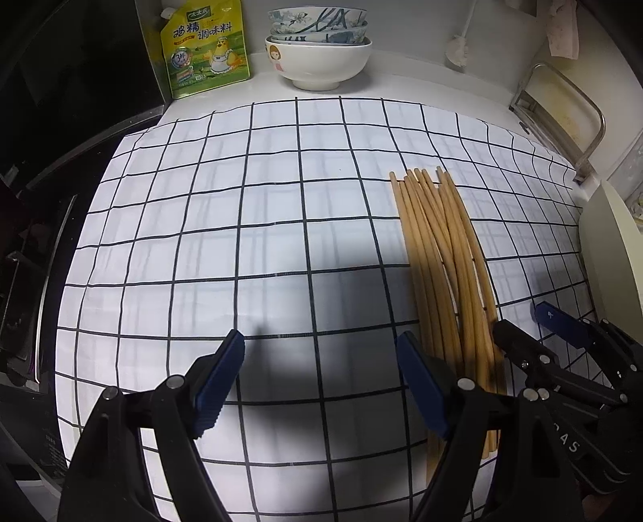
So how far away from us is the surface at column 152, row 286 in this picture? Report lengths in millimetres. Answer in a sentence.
From the viewpoint of this photo, the surface at column 152, row 286 is 146 millimetres away.
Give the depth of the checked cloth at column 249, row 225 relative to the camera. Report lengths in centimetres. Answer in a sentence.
The depth of the checked cloth at column 249, row 225 is 16.9 centimetres.
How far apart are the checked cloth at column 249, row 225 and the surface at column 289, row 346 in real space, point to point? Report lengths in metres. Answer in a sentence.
The straight-line distance between the checked cloth at column 249, row 225 and the surface at column 289, row 346 is 0.089 metres.
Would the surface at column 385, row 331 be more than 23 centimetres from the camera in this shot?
No.
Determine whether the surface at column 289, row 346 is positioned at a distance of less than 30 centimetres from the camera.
Yes.
